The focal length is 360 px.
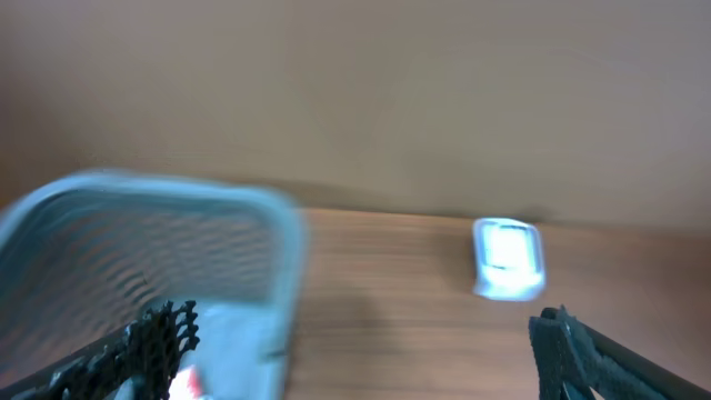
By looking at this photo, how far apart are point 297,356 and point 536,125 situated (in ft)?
1.695

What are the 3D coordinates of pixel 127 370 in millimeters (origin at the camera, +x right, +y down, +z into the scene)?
(-49, 36, 76)

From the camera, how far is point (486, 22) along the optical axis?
431 millimetres

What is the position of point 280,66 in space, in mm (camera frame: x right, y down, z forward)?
(-103, -182, 487)

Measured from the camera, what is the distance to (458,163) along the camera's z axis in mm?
630

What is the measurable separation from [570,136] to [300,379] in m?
0.566

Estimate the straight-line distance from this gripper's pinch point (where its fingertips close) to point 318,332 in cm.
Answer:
52.9

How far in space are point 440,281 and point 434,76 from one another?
1.182 ft

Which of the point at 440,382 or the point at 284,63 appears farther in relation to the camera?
the point at 440,382

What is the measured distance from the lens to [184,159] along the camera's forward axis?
64.3 cm

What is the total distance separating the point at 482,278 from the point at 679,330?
1.179ft

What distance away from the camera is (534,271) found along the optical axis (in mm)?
608

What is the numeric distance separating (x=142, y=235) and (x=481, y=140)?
0.512 meters

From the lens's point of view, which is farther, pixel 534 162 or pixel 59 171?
pixel 59 171

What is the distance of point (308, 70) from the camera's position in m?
0.491

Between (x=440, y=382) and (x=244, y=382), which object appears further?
(x=440, y=382)

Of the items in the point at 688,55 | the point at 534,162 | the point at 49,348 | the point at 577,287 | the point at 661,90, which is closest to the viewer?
the point at 49,348

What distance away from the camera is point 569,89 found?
501 mm

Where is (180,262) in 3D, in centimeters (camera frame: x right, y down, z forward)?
(-24.4, 8.6, 49.8)

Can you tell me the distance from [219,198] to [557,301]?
0.596 metres

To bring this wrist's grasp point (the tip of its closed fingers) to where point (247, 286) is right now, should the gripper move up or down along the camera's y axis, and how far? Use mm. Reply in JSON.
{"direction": "down", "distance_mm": 92}

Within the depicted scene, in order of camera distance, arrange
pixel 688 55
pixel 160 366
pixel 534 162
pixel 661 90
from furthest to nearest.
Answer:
pixel 534 162 > pixel 661 90 > pixel 688 55 > pixel 160 366

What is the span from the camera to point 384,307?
0.621 meters

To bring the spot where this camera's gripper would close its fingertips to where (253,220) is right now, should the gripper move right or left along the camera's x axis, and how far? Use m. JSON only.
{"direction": "left", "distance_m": 0.119}

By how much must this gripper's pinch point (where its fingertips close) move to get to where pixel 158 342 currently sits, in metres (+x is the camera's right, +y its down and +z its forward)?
(-0.047, 0.001, -0.008)

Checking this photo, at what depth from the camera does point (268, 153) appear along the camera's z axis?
0.625m

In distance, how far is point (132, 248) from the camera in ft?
1.558
